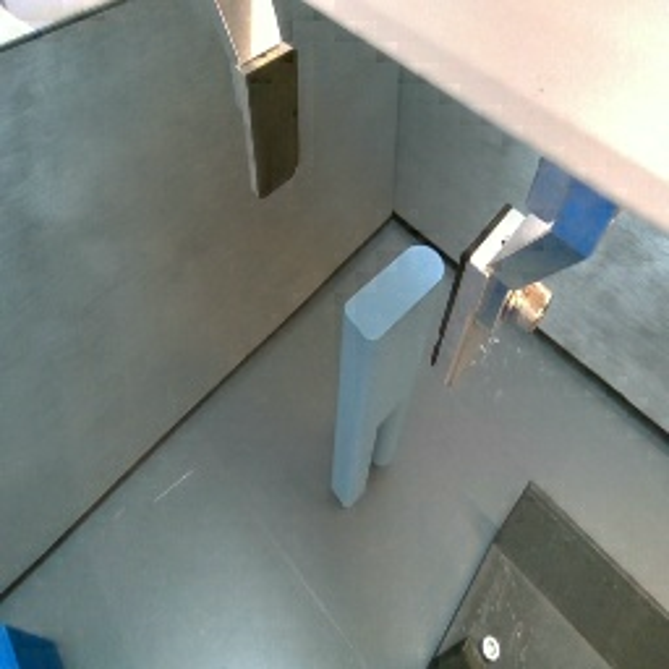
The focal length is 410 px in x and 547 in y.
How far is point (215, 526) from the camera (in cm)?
28.1
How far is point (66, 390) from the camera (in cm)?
26.7
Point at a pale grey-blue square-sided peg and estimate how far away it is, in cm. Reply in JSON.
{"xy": [388, 327], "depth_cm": 17.3}
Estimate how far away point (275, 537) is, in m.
0.279
